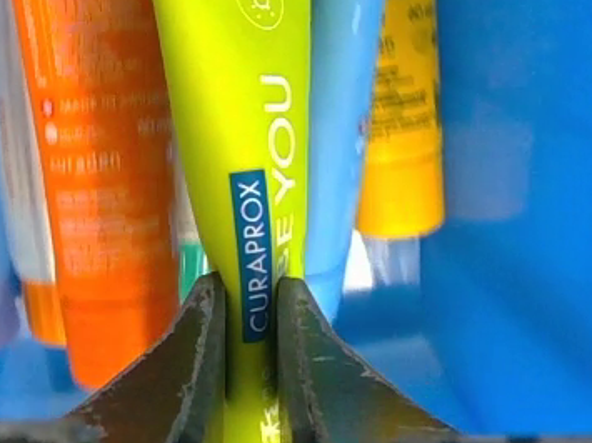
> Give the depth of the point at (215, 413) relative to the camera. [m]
0.079
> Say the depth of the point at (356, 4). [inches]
6.3
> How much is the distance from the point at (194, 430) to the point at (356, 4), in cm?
11.3
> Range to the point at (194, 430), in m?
0.073
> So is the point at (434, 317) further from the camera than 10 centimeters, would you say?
yes
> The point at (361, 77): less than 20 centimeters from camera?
yes
